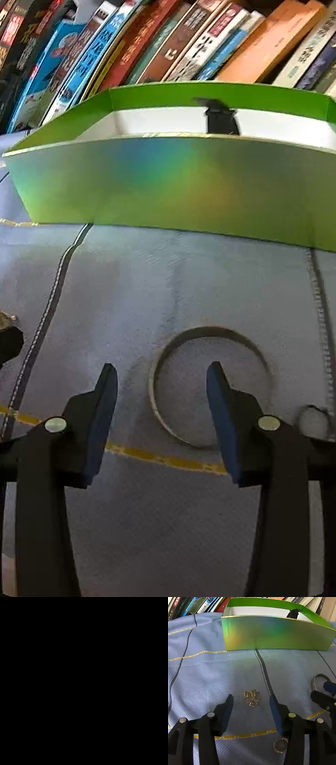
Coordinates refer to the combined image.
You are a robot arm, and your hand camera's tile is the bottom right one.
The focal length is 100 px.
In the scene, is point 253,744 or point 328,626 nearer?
point 253,744

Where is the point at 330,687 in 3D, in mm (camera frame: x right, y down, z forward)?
(137, 16, 129)

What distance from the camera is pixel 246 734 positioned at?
0.110 metres

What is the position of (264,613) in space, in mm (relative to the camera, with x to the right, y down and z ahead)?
(44, -239, 285)

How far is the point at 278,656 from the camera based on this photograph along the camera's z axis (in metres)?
0.184

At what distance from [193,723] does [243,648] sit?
0.514 feet

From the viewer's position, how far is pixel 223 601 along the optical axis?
0.767ft

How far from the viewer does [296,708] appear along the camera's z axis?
0.130m

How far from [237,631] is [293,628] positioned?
10.4 cm

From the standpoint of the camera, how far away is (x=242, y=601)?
0.797 ft

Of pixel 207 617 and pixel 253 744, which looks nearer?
pixel 253 744

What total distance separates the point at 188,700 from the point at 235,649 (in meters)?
0.128

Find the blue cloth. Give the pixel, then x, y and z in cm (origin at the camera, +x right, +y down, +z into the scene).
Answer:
(195, 674), at (-9.9, -1.0, 15.1)

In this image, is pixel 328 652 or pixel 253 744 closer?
pixel 253 744

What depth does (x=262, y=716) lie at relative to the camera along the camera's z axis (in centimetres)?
12.4

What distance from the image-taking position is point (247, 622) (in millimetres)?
135

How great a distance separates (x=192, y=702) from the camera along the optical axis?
123 millimetres

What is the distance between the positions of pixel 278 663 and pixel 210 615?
10.70 inches
